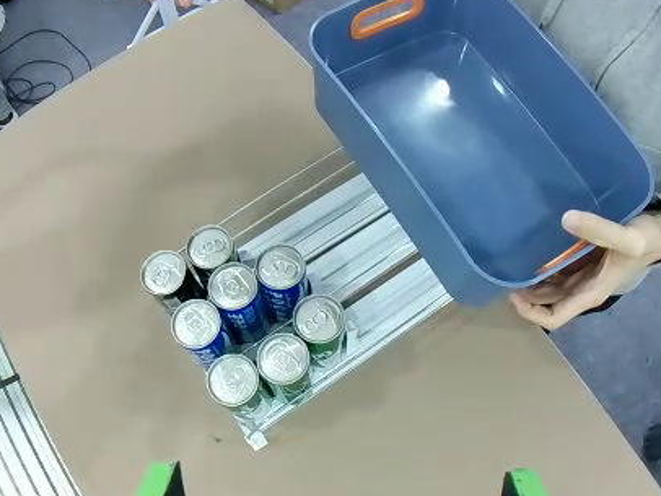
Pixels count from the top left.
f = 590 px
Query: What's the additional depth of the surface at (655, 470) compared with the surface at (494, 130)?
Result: 36.8 inches.
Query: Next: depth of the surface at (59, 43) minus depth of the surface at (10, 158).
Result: 49.4 inches.
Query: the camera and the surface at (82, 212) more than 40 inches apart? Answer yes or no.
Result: No.
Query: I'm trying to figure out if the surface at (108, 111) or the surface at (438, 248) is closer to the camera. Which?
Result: The surface at (438, 248).
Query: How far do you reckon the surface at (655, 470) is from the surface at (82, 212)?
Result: 65.7 inches.
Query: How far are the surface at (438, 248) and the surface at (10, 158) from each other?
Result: 28.2 inches.
